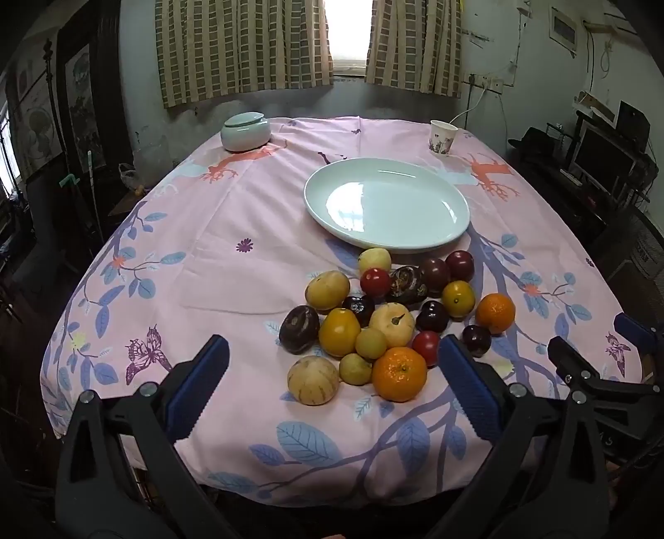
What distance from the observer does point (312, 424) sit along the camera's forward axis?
0.170 metres

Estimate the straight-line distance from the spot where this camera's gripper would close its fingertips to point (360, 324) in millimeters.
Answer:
113

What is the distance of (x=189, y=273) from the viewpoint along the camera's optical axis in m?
0.295

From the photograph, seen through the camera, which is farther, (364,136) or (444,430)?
(364,136)

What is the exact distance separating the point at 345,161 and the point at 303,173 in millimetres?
87

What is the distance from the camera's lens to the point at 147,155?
85.7 cm

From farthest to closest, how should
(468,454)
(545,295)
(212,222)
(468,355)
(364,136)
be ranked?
1. (364,136)
2. (212,222)
3. (545,295)
4. (468,454)
5. (468,355)

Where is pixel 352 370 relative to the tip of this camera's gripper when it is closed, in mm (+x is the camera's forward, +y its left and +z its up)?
(66, -17, -53)

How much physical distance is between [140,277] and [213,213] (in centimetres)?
16.3

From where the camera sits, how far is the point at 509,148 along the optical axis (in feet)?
3.745

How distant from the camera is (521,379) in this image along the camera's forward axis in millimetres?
174

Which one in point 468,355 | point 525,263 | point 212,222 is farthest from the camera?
point 212,222

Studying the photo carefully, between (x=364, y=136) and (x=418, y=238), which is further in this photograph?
(x=364, y=136)

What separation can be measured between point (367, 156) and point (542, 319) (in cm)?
48.6

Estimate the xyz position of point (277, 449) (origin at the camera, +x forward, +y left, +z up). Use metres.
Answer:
(0.150, 0.040, -0.139)

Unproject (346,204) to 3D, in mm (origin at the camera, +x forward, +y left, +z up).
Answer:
(393, -22, 92)

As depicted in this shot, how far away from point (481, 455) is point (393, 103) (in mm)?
1372

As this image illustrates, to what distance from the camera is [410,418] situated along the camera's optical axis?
16.8cm

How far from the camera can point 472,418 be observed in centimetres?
6.9

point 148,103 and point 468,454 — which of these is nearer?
point 468,454

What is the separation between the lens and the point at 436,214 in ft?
1.242

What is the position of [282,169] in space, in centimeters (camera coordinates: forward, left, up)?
(48.8, 10.0, 19.0)

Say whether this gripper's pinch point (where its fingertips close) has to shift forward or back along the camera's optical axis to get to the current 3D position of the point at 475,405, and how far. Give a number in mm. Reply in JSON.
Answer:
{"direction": "back", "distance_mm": 61}

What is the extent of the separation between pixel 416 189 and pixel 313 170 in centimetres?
20.6

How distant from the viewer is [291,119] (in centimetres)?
76.1

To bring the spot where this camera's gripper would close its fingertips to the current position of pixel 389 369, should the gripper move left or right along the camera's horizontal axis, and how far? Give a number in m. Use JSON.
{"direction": "right", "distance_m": 0.044}

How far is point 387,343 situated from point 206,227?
1.025ft
